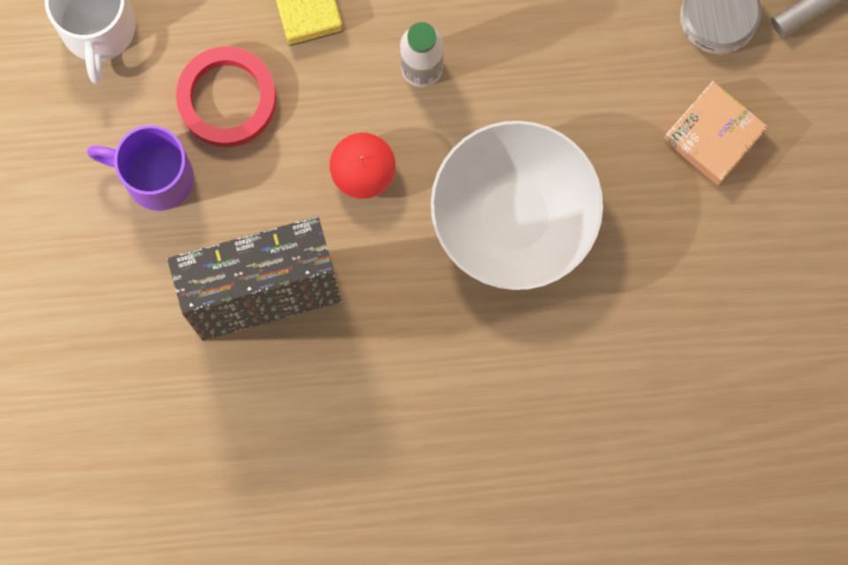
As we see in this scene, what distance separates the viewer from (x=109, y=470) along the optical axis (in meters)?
2.402

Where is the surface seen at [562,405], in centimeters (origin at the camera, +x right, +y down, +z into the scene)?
(14.7, 13.1, 241.2)

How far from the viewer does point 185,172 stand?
237.5 centimetres

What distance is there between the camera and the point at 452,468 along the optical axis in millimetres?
2401

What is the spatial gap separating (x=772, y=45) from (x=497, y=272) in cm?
39.7

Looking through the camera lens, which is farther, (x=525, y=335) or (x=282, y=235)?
(x=525, y=335)

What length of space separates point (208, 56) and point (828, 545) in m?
0.844

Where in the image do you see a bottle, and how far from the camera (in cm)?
(421, 55), 235.8 cm

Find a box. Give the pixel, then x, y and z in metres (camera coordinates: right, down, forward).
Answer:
[255, 279], at (-0.165, -0.003, 2.223)

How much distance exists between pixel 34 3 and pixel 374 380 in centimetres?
56.0

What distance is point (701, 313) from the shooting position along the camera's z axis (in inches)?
95.54

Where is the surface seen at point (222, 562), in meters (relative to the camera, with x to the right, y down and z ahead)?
(-0.213, 0.296, 2.386)

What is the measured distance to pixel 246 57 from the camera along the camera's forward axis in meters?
2.446

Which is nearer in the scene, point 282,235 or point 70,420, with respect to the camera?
point 282,235

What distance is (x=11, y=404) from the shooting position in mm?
2413

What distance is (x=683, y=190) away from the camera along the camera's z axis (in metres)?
2.448

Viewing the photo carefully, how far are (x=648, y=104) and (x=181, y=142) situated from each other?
510 mm

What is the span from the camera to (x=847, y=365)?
7.932 ft
